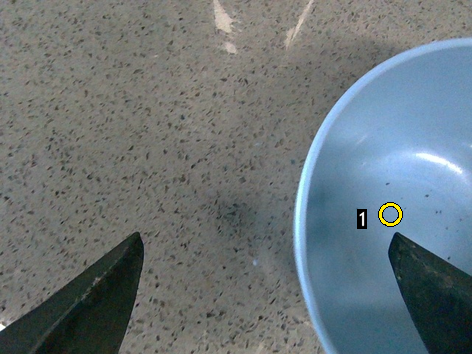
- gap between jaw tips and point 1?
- 3.1 in
